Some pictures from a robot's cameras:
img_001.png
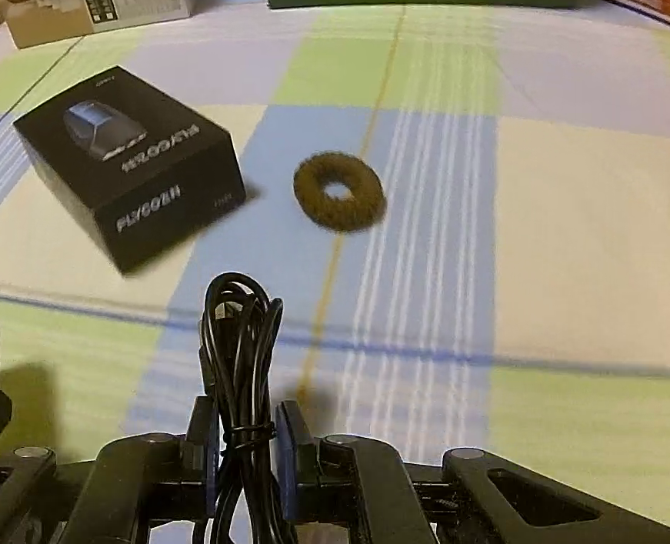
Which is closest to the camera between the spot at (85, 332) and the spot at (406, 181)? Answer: spot at (85, 332)
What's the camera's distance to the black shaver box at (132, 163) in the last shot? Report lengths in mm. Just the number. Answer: 258
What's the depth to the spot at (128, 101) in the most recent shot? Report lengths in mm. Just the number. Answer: 296
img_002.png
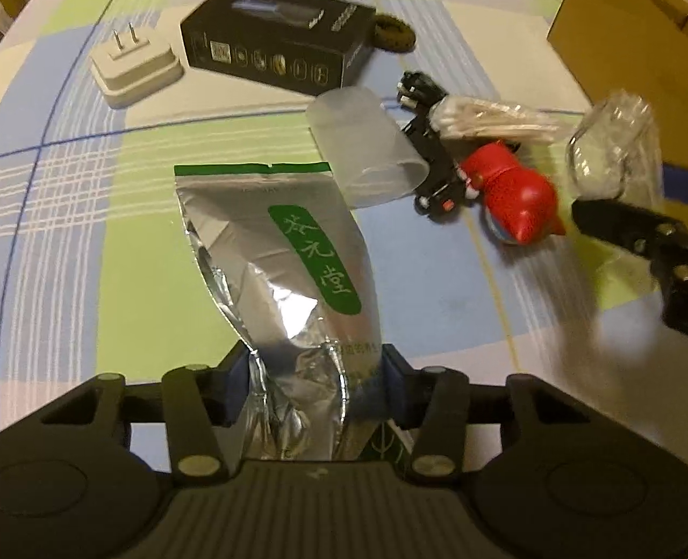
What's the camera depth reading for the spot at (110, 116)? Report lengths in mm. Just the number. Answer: 239
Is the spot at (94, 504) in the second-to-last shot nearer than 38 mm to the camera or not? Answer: No.
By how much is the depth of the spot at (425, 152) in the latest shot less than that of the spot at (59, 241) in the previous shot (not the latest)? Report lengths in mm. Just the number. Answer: 61
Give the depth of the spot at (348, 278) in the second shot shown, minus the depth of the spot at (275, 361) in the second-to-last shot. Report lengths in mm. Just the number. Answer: -87
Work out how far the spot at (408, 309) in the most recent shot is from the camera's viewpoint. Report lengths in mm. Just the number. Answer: 209
